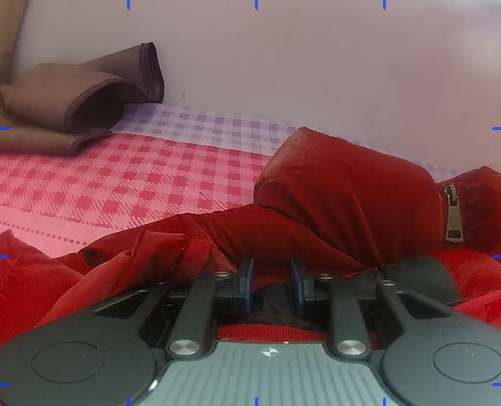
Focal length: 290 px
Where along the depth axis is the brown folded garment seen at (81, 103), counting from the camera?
25.3 centimeters.
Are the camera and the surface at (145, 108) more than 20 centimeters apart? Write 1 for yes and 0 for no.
1
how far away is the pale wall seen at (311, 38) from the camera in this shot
33.2 centimeters.
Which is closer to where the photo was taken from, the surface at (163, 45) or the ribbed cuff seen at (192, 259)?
The ribbed cuff seen at (192, 259).
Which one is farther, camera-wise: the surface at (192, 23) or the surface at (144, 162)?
The surface at (192, 23).
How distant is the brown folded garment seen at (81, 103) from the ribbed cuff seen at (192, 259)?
25.7 centimeters.
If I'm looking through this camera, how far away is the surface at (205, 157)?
31.1 centimeters.
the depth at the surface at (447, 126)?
41.7 centimeters.
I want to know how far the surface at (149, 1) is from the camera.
30.6 centimeters.
